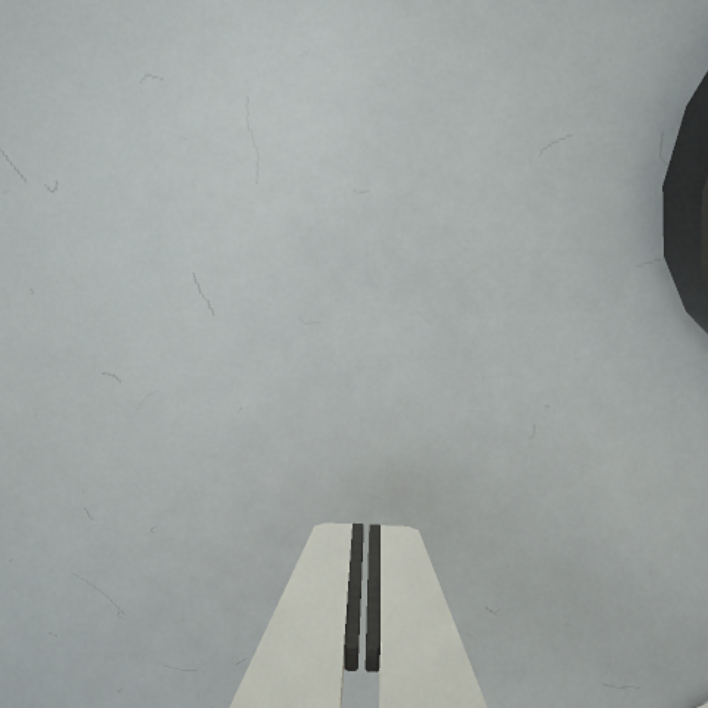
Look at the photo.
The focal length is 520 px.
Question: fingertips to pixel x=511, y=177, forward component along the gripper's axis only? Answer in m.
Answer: 0.033 m or so.

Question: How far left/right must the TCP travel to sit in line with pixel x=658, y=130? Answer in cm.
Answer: I'd say 5.4 cm to the right.

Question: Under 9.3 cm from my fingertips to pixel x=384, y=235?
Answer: Yes.

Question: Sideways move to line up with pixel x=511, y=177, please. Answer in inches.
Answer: Roughly 1.1 in to the right.

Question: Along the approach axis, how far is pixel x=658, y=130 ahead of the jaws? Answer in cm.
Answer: Pixel x=658, y=130: 3.3 cm.

